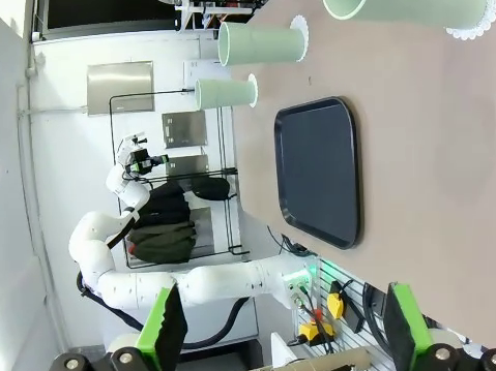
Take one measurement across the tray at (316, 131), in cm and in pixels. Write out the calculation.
Physical size ≈ 26.5 cm
Edges: (312, 102), (323, 240)
Apparent size = sqrt((323 - 312)^2 + (240 - 102)^2) = 138 px
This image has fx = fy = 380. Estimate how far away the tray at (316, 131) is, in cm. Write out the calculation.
Distance from the camera = focal length * physical size / apparent size = 380 * 26.5 / 138 = 73.0 cm
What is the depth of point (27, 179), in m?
3.813
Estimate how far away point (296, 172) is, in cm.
82.7
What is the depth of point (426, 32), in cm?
40.5
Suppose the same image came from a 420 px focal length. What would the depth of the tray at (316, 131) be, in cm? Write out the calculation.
Distance from the camera = focal length * physical size / apparent size = 420 * 26.5 / 138 = 80.7 cm
